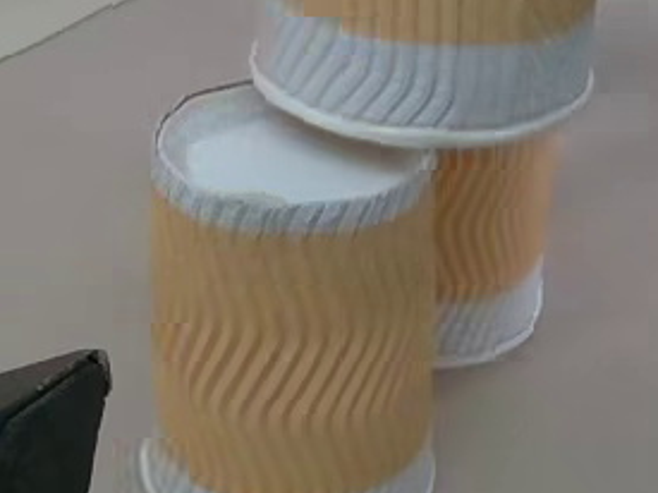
Input: Quick one: depth of pixel (486, 477)? Round it.
Output: 9 inches
Input: Which has the lower depth value, pixel (80, 379) or pixel (195, 338)?
Output: Pixel (80, 379)
Input: Roughly how far is pixel (247, 360) from pixel (80, 379) in the actual scene? Round it.
Output: 3 inches
Input: Measure the straight-line distance from pixel (84, 374) to pixel (151, 451). Round it.
Output: 5 inches
Input: What is the direct line distance between pixel (486, 477) and pixel (161, 341)? Round it.
Output: 3 inches
